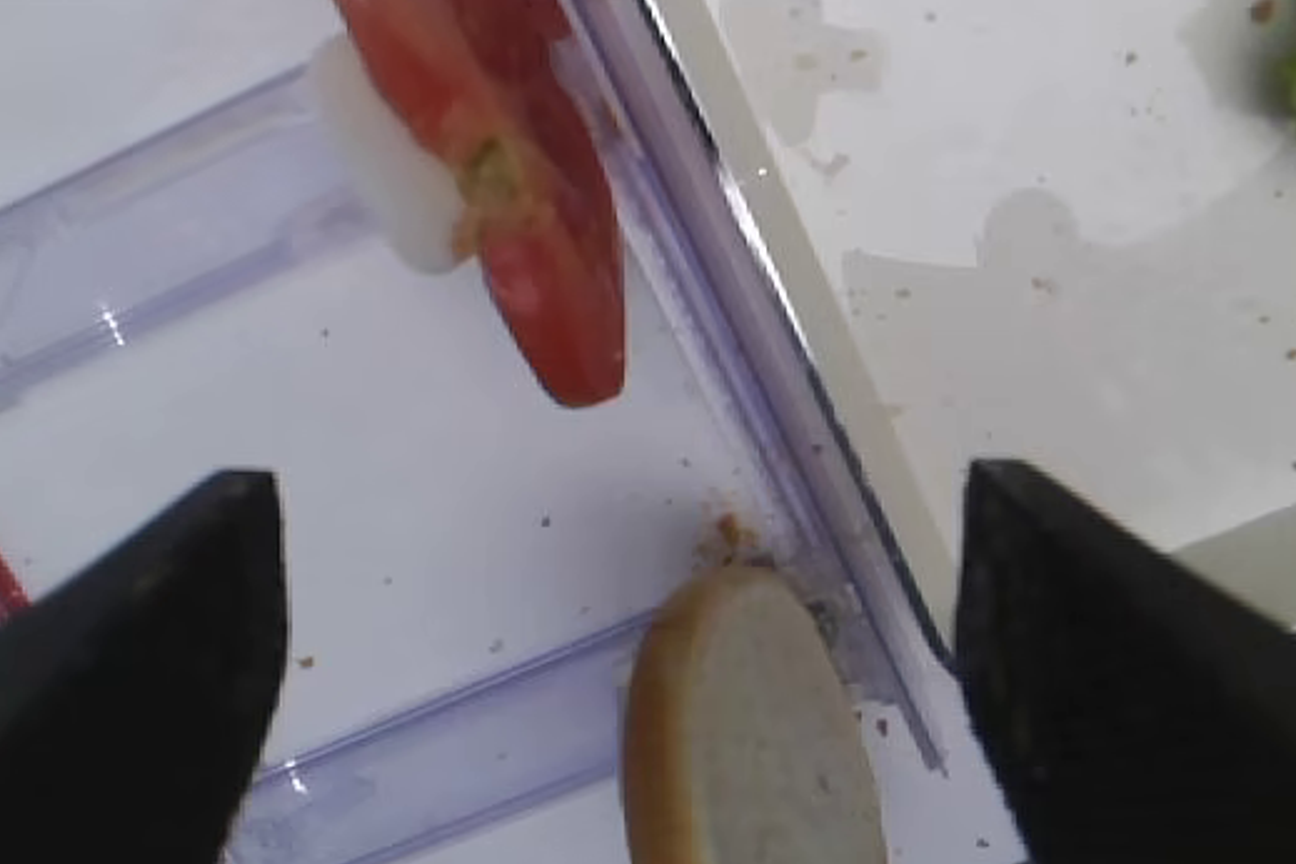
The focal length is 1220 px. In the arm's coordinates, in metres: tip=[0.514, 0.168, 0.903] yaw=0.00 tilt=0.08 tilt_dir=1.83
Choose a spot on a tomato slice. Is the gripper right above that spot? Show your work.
Tomato slice: at (453, 33)
Going straight down, the gripper lands at: (626, 276)
Gap right in the image ~ -0.025 m
Gap up in the image ~ 0.043 m
Image right, in the arm's axes = (cos(yaw), sin(yaw)) = (cos(0.00), sin(0.00)) = (1.000, 0.000)
Image up, in the arm's axes = (-sin(yaw), cos(yaw)) = (0.000, 1.000)
Move = gap right * image right + gap up * image up = -0.025 * (1.000, 0.000) + 0.043 * (0.000, 1.000) = (-0.025, 0.043) m
Target = tip + move = (0.514, 0.168) + (-0.025, 0.043) = (0.489, 0.211) m
Length of the move = sqrt((-0.025)**2 + 0.043**2) = 0.050 m
Lined up (within 0.02 m)? 0.050 >= 0.02, so no
